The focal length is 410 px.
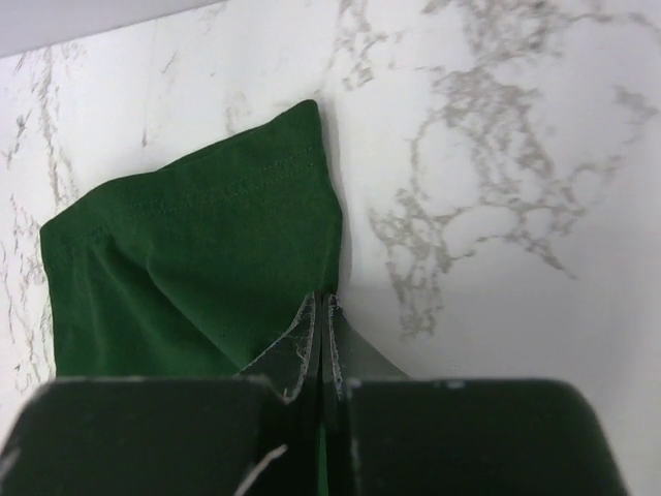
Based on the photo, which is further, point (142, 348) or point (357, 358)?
point (142, 348)

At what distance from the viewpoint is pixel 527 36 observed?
5.00 inches

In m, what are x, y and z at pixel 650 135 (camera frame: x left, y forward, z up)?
(-0.090, 0.111, 0.031)

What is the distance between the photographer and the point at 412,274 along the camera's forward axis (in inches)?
5.53

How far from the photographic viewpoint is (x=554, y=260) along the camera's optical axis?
121mm

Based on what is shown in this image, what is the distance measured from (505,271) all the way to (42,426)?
123mm

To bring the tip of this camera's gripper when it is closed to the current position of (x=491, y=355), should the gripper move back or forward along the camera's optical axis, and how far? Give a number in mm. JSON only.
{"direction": "back", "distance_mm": 22}

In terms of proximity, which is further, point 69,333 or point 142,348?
point 69,333

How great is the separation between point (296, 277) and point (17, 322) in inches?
8.57

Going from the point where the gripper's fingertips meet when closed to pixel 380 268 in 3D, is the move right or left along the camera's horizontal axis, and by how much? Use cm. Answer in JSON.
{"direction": "right", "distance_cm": 2.1}

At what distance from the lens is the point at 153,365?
18.9 cm

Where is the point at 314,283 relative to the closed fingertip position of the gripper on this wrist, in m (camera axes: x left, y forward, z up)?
(0.004, 0.007, 0.007)

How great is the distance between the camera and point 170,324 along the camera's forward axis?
0.186m

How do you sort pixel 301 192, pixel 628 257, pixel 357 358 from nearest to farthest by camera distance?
1. pixel 357 358
2. pixel 628 257
3. pixel 301 192

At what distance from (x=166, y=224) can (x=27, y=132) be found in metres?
0.158

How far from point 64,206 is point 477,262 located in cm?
23.7

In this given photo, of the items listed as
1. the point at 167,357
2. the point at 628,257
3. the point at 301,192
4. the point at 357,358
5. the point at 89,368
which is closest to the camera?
the point at 357,358

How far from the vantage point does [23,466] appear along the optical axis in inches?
1.18

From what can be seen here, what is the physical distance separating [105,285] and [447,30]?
195 millimetres

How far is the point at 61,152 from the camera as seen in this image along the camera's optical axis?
0.804 ft

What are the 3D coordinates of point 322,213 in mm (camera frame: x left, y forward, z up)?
(2, 156, 14)

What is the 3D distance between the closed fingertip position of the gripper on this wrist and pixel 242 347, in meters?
0.042

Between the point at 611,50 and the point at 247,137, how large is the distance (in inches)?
5.13

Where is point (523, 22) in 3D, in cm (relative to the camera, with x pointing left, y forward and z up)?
(-6.2, 12.8, 7.2)

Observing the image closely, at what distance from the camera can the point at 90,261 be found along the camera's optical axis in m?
0.212

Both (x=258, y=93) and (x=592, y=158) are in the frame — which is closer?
(x=592, y=158)

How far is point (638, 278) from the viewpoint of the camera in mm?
111
